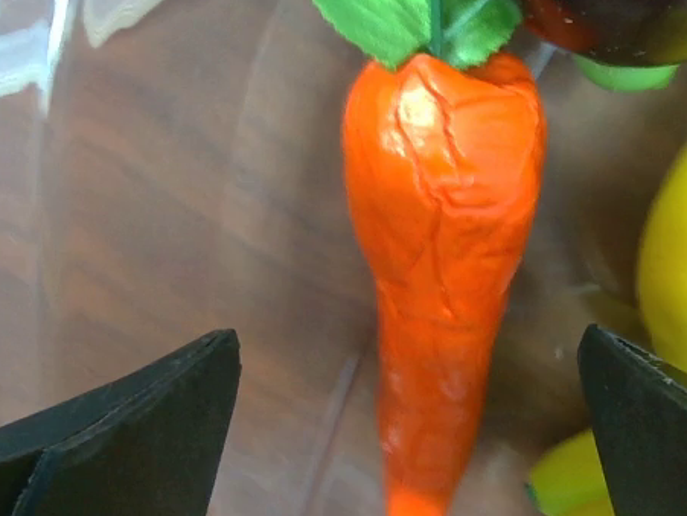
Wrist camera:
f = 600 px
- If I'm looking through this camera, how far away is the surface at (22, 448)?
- 7.9 centimetres.
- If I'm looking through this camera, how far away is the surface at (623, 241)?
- 16.4 centimetres.
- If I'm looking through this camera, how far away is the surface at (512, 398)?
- 18.5 centimetres.
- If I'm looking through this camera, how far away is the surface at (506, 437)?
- 19.0 centimetres.
